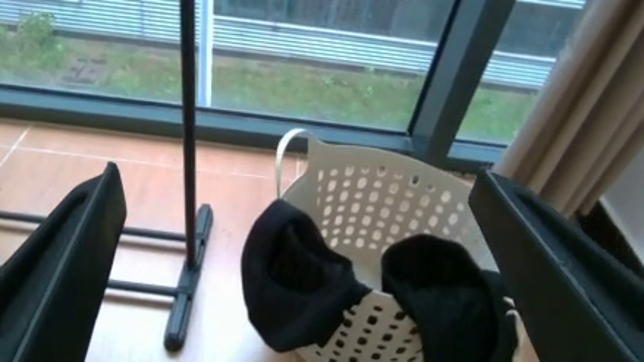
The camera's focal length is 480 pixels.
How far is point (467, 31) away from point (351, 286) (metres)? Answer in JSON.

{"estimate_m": 0.90}

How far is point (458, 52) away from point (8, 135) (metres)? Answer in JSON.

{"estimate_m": 1.33}

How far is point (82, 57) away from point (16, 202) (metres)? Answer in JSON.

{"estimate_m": 0.49}

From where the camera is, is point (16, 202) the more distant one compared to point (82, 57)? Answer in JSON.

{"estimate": false}

